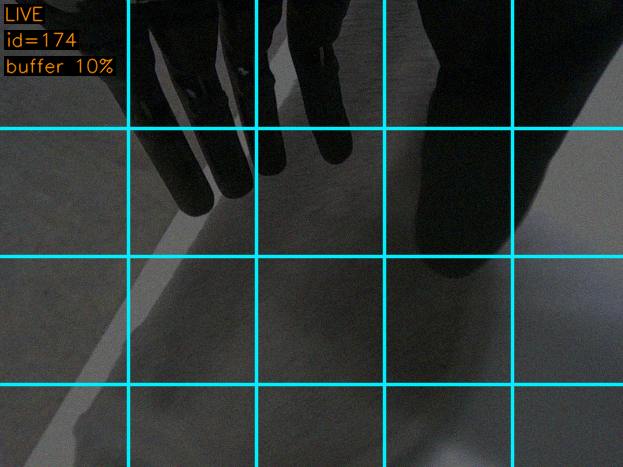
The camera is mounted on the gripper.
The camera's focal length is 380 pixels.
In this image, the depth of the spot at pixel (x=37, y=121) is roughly 55.0 cm.
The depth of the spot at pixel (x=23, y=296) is 53.7 cm.
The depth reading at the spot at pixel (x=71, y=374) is 56.9 cm.
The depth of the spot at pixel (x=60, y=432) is 49.4 cm.
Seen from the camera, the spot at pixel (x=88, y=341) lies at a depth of 58.2 cm.
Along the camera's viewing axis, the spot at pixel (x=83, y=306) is 58.1 cm out.
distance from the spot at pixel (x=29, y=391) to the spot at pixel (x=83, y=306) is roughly 13.2 cm
